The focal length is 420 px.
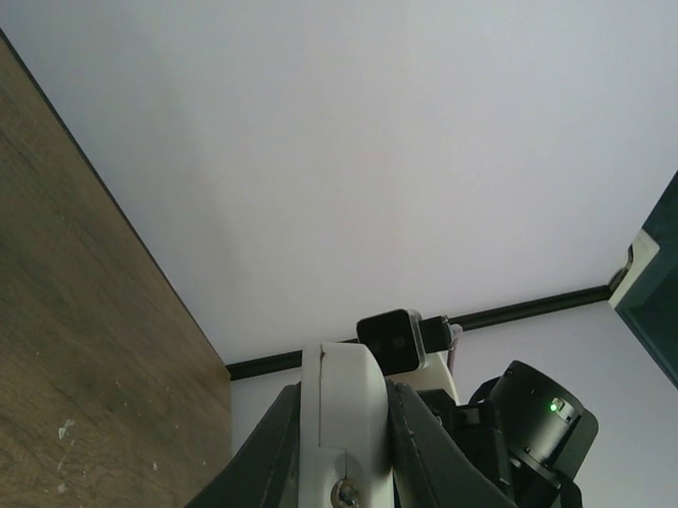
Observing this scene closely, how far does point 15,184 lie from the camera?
35.6 centimetres

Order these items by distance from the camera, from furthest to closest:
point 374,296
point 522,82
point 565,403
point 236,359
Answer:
point 236,359
point 374,296
point 522,82
point 565,403

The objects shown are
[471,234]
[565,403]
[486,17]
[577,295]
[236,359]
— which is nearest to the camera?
[565,403]

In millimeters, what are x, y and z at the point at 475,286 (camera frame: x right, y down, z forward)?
(293, 63, 921)

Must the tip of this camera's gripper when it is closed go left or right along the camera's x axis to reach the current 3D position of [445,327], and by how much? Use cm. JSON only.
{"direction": "right", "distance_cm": 6.8}

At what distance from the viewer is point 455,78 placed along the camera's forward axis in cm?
54.5

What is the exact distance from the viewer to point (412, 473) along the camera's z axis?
0.214ft

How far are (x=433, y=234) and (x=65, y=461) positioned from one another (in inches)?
24.34

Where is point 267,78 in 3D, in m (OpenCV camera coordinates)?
(-0.091, -0.214, 0.494)

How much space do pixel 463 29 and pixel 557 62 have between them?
0.524 ft

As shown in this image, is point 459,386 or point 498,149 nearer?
point 498,149

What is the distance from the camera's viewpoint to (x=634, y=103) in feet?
2.10

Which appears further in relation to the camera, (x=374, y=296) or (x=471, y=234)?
(x=374, y=296)

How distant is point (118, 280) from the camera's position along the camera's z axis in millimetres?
504

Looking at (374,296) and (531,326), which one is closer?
(374,296)

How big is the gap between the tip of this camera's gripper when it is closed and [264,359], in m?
0.90

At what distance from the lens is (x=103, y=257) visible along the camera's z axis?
0.48 metres

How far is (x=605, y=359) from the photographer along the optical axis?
3.005 feet

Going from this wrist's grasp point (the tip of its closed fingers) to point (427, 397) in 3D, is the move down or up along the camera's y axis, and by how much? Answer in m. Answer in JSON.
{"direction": "down", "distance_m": 0.042}

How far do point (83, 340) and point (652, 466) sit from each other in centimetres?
96.3

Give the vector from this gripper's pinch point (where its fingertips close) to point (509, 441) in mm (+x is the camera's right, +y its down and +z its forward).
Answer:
(113, 92, 187)

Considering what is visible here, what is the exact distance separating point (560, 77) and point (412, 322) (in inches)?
19.69

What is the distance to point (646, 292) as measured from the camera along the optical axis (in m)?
2.23

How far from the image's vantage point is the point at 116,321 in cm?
47.8

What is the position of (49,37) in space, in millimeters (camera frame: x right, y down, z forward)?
(-299, -224, 417)

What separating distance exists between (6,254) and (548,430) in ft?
1.41

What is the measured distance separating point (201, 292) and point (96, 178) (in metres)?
0.28
